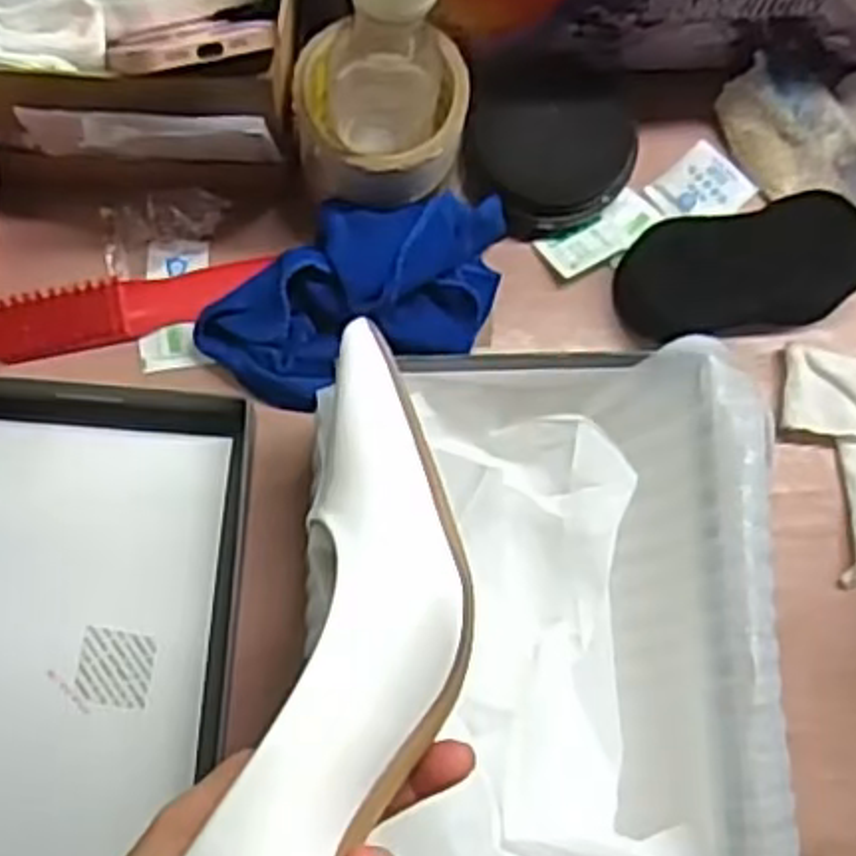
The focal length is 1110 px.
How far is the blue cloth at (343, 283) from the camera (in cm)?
60.2
